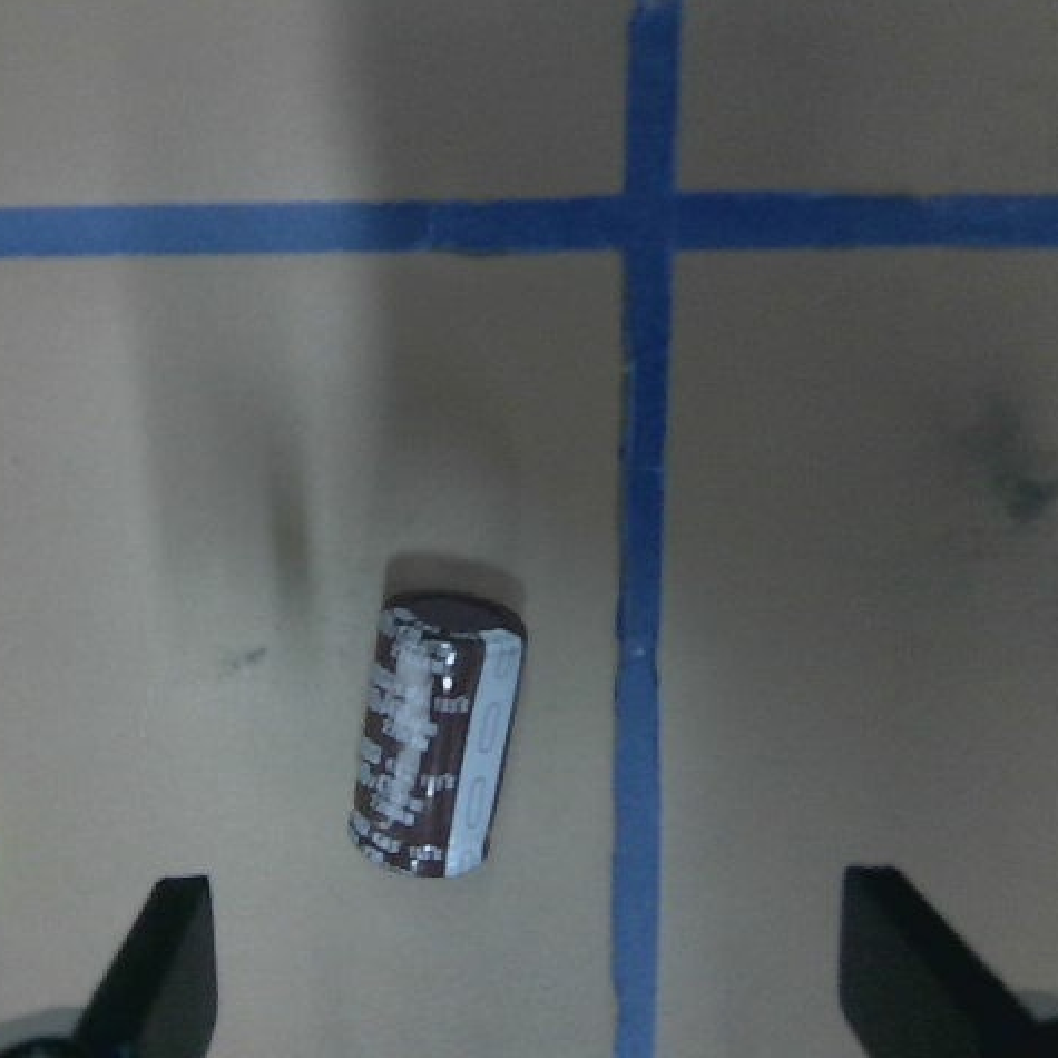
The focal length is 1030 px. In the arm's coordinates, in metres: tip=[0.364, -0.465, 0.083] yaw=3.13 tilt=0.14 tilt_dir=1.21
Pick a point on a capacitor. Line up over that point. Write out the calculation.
Capacitor: at (448, 655)
Going straight down, the gripper lands at: (511, 759)
Gap right in the image ≈ -0.012 m
Gap up in the image ≈ 0.024 m
Image right, in the arm's axes = (cos(yaw), sin(yaw)) = (cos(3.13), sin(3.13)) = (-1.000, 0.012)
Image up, in the arm's axes = (-sin(yaw), cos(yaw)) = (-0.012, -1.000)
Move = gap right · image right + gap up · image up = -0.012 · (-1.000, 0.012) + 0.024 · (-0.012, -1.000) = (0.012, -0.024) m
New position = tip + move = (0.364, -0.465) + (0.012, -0.024) = (0.376, -0.489) m
Length of the move = √(0.012² + (-0.024)²) = 0.027 m
Lined up before the move (within 0.02 m)? 0.027 ≥ 0.02, so no
